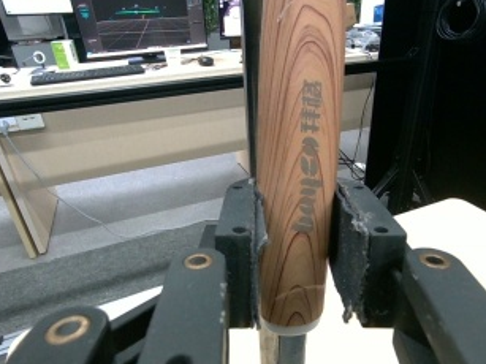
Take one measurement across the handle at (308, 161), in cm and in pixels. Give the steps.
Actual size ~ 2.3 cm
Endpoints: (257, 160), (336, 163)
Size in pixels = sqrt((336 - 257)**2 + (163 - 160)**2) = 79 px
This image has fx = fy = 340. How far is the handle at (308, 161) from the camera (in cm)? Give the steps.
Depth = focal length * actual size / size in pixels = 340 * 2.3 / 79 = 9.9 cm
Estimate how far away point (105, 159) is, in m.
1.44
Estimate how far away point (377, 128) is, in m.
1.50
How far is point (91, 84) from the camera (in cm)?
121.7
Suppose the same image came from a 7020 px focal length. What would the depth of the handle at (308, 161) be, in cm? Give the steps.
Depth = focal length * actual size / size in pixels = 7020 * 2.3 / 79 = 204.4 cm
